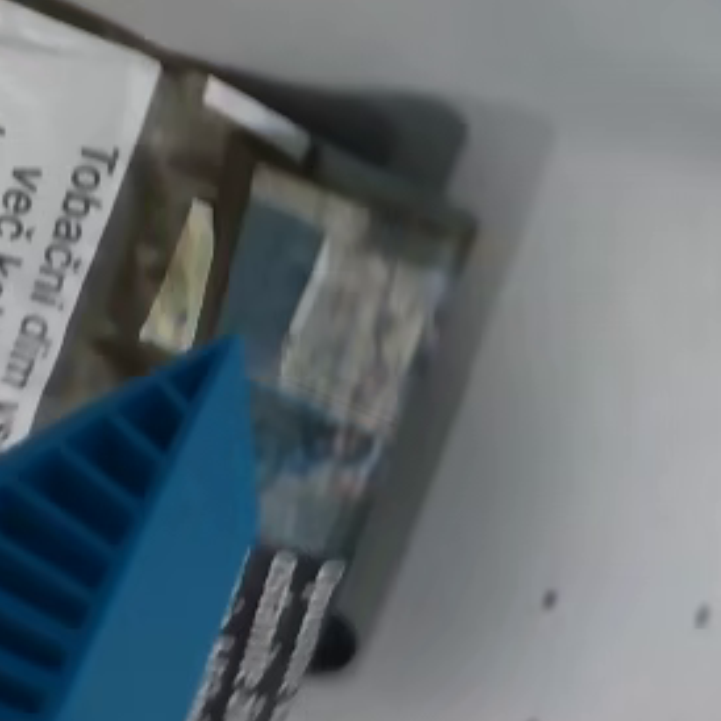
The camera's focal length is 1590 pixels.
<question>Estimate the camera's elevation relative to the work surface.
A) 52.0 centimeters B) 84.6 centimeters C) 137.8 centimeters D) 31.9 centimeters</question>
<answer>D) 31.9 centimeters</answer>
